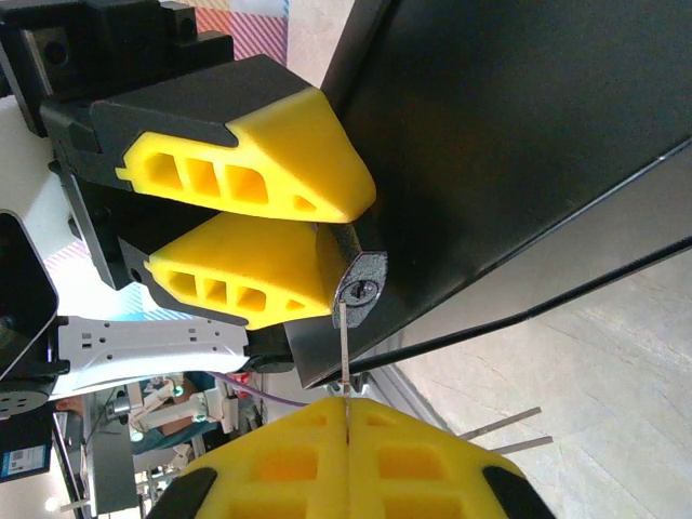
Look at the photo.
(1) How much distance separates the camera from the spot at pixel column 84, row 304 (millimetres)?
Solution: About 733 millimetres
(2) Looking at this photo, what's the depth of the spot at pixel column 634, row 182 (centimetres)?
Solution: About 6.9 centimetres
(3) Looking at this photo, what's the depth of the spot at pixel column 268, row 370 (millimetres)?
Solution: About 545 millimetres
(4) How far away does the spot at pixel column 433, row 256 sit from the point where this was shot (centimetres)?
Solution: About 11.0 centimetres
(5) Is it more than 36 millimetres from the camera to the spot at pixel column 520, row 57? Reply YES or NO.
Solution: YES
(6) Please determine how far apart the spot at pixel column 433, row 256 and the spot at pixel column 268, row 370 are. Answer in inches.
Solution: About 18.6 inches
